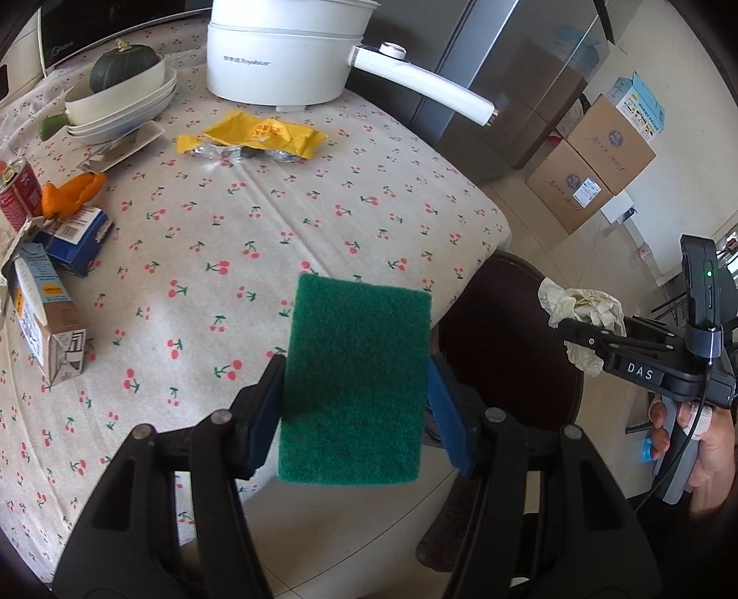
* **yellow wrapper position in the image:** 258,136
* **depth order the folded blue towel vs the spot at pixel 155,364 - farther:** not in this picture
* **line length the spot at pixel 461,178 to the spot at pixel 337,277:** 24.6 centimetres
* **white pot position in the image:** 287,51
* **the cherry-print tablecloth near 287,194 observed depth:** 24.2 centimetres
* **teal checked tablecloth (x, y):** not in the image
